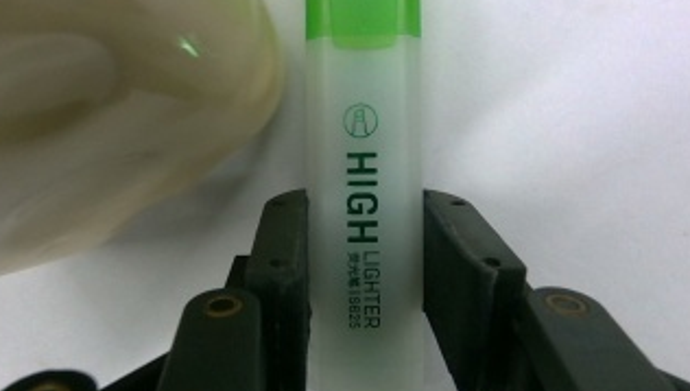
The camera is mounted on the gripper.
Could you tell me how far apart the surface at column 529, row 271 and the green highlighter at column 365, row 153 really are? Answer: They're about 59 mm apart.
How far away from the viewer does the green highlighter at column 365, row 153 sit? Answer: Maybe 91 mm.
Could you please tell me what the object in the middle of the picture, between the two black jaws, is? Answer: It is a highlighter pen.
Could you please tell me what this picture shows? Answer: The picture shows a green and translucent white highlighter between the black jaws of a gripper, with a glossy cream-coloured object nearby on a white surface.
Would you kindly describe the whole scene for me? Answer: A highlighter with a bright green end and dark green lettering sits upright in the frame between two black gripper jaws. To the upper left is a glossy, rounded cream-coloured object that is only partly in view. The background is a plain white surface with soft shadows.
